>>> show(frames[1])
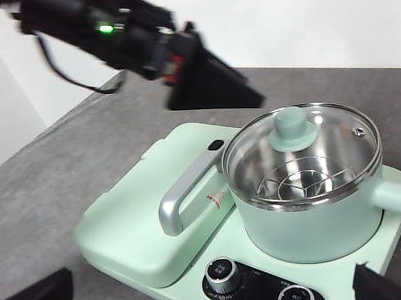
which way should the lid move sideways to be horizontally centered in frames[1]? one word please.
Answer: Left.
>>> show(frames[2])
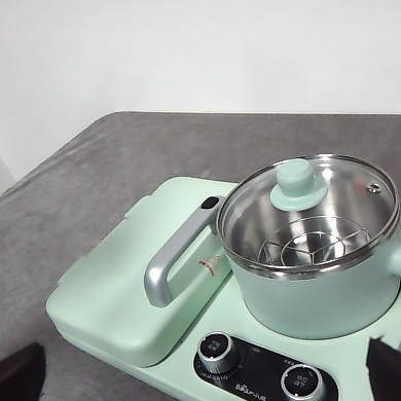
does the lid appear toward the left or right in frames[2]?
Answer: Right.
